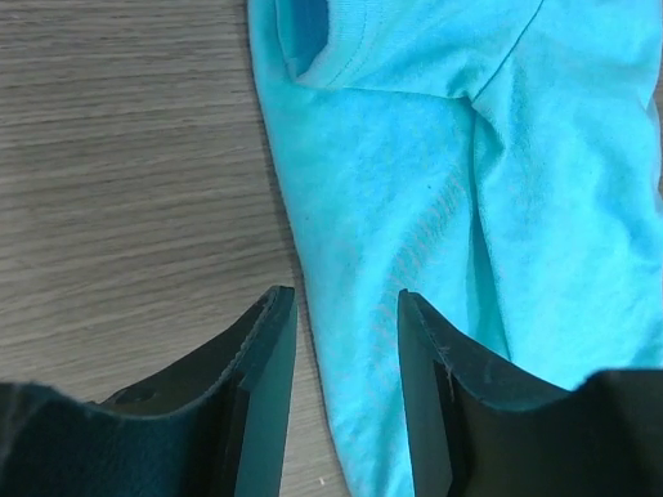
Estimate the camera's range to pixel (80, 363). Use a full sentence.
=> Pixel (80, 363) sits 7.0 inches from the camera.
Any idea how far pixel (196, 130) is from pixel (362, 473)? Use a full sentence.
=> Measured point to point, pixel (196, 130) and pixel (362, 473) are 5.9 inches apart.
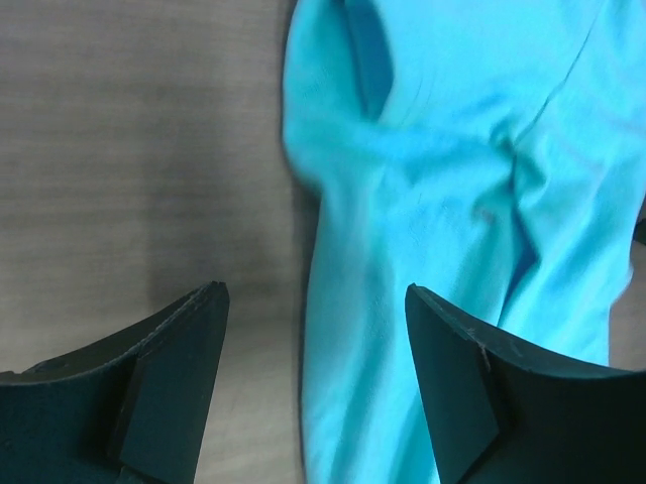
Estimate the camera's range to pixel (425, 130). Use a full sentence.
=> Pixel (425, 130) sits 6.5 inches from the camera.
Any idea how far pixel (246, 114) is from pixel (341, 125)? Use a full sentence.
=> Measured point to point, pixel (246, 114) and pixel (341, 125) are 1.4 inches apart.
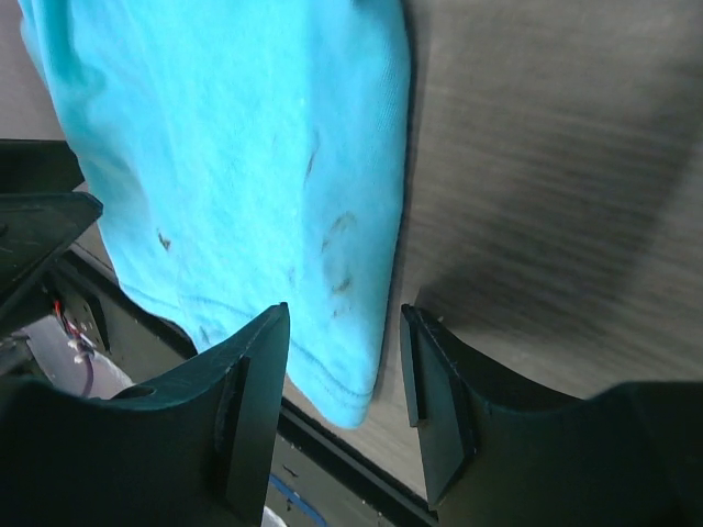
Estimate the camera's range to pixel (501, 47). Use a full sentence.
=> Pixel (501, 47) sits 3.9 inches from the camera.
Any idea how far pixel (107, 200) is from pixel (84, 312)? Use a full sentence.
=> Measured point to point, pixel (107, 200) and pixel (84, 312) are 7.3 inches apart.
